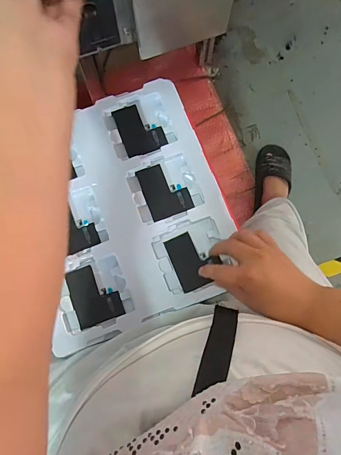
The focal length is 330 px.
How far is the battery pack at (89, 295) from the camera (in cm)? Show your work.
Edges: (84, 266), (103, 322)
Real size ~ 7.8 cm
Size in the image = sqrt((103 - 84)**2 + (322 - 266)**2) = 59 px
Depth = focal length * real size / size in the image = 330 * 7.8 / 59 = 43.6 cm
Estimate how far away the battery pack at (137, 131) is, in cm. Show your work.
Edges: (130, 105), (149, 153)
Real size ~ 7.4 cm
Size in the image = sqrt((149 - 130)**2 + (153 - 105)**2) = 52 px
Depth = focal length * real size / size in the image = 330 * 7.4 / 52 = 47.0 cm
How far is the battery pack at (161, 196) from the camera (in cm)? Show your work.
Edges: (155, 165), (175, 215)
Real size ~ 7.6 cm
Size in the image = sqrt((175 - 155)**2 + (215 - 165)**2) = 54 px
Depth = focal length * real size / size in the image = 330 * 7.6 / 54 = 46.4 cm
